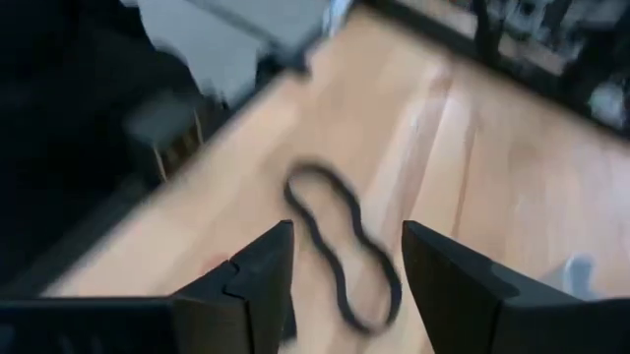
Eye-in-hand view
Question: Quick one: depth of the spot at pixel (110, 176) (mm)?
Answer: 214

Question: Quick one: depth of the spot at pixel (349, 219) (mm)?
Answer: 248

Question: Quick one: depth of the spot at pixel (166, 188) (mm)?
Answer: 220

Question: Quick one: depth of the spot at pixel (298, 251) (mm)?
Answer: 221

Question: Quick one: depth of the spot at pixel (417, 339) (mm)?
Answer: 209

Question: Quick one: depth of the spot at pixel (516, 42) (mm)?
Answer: 439

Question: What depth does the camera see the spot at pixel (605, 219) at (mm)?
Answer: 333

